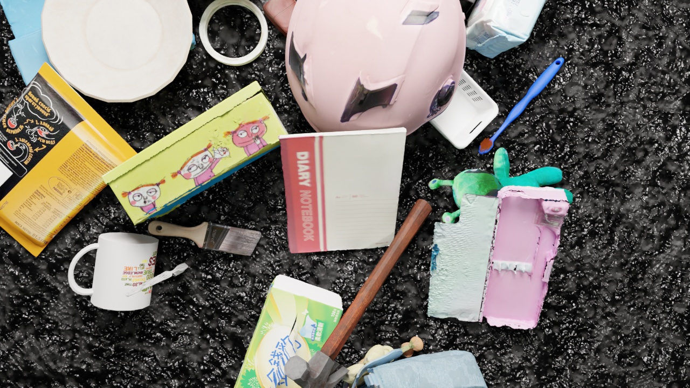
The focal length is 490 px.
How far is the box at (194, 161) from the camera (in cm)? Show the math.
Edge pixels: (121, 203), (274, 108)
Real size across the line of sight ≈ 23.4 cm
Size in the image = √((274 − 121)² + (203 − 108)²) = 180 px
Distance = focal length × real size ÷ size in the image = 490 × 23.4 ÷ 180 = 63.7 cm
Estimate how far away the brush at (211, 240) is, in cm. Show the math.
Edge pixels: (148, 225), (256, 244)
Real size across the line of sight ≈ 15.1 cm
Size in the image = √((256 − 148)² + (244 − 225)²) = 110 px
Distance = focal length × real size ÷ size in the image = 490 × 15.1 ÷ 110 = 67.3 cm
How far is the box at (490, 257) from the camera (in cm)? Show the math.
Edge pixels: (432, 253), (557, 253)
Real size across the line of sight ≈ 17.0 cm
Size in the image = 557 − 432 = 125 px
Distance = focal length × real size ÷ size in the image = 490 × 17.0 ÷ 125 = 66.6 cm
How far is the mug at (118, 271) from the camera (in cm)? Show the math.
Edge pixels: (68, 271), (154, 271)
Real size across the line of sight ≈ 11.5 cm
Size in the image = 154 − 68 = 86 px
Distance = focal length × real size ÷ size in the image = 490 × 11.5 ÷ 86 = 65.5 cm
